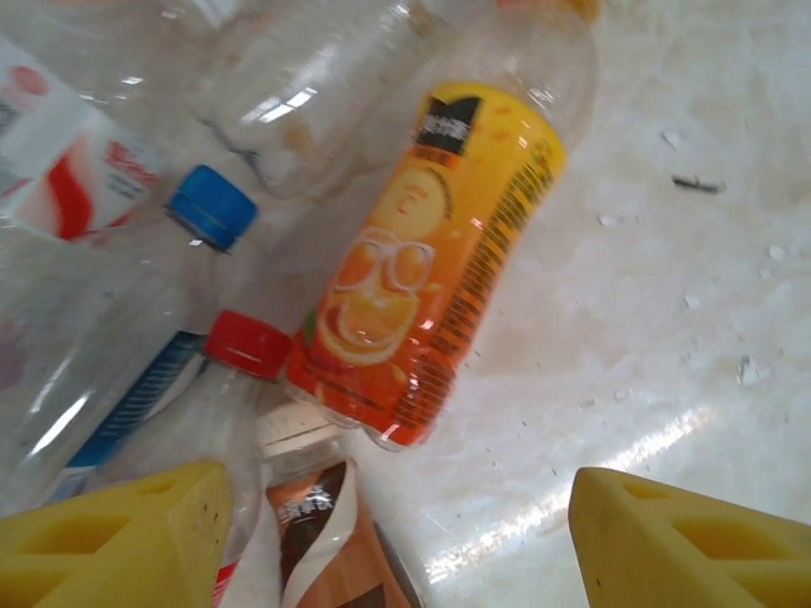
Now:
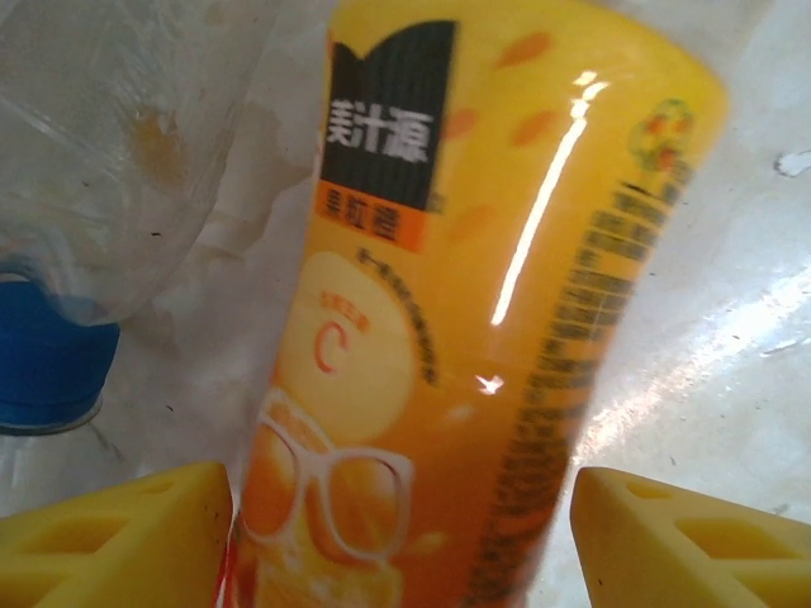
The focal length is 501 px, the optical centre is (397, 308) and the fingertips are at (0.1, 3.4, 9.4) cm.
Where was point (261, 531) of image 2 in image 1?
[350, 283]
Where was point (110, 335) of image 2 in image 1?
[251, 214]
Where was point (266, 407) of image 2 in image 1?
[362, 236]
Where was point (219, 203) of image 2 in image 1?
[328, 177]
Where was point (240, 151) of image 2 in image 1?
[347, 154]
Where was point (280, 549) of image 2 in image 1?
[362, 288]
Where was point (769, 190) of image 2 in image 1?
[593, 227]
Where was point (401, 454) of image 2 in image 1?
[430, 246]
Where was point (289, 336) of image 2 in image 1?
[382, 203]
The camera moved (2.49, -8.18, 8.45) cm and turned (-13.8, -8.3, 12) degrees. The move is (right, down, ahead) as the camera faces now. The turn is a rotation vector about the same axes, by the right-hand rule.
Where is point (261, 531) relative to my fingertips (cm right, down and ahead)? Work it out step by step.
In image 1: (350, 283)
Lens distortion: small
With the camera's turn undone = (350, 283) rotated by (13.8, 8.3, -12) degrees = (405, 162)
Shift in y = 162 - 531 = -369 px
Pixels from centre = 162 - 308 = -146 px
Depth = (focal length × move down - pixels from centre × move ahead) / shift = (501 × (-8.18) - (-146) × 8.45) / (-369) = (-4098.18 - (-1233.7)) / (-369) = -2864.48 / (-369) = 7.8 cm
Right of the camera = (x - centre x) × depth / focal length = (261 - 397) × 7.8 / 501 = -2.1 cm
Down from the camera = (y - centre y) × depth / focal length = (531 - 308) × 7.8 / 501 = 3.5 cm
Offset = (right, down, depth) - fingertips = (-2.1, 3.5, 7.8) - (0.1, 3.4, 9.4) = (-2.2, 0.1, -1.6) cm
Would the fingertips close on that exact spot? maybe
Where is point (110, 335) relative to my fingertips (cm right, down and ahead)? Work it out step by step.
In image 1: (251, 214)
Lens distortion: small
With the camera's turn undone = (251, 214) rotated by (13.8, 8.3, -12) degrees = (290, 114)
Shift in y = 114 - 335 = -221 px
Pixels from centre = 114 - 308 = -194 px
Depth = (focal length × move down - pixels from centre × move ahead) / shift = (501 × (-8.18) - (-194) × 8.45) / (-221) = (-4098.18 - (-1639.3)) / (-221) = -2458.88 / (-221) = 11.1 cm
Right of the camera = (x - centre x) × depth / focal length = (110 - 397) × 11.1 / 501 = -6.4 cm
Down from the camera = (y - centre y) × depth / focal length = (335 - 308) × 11.1 / 501 = 0.6 cm
Offset = (right, down, depth) - fingertips = (-6.4, 0.6, 11.1) - (0.1, 3.4, 9.4) = (-6.5, -2.8, 1.7) cm
Would the fingertips close on that exact spot? no
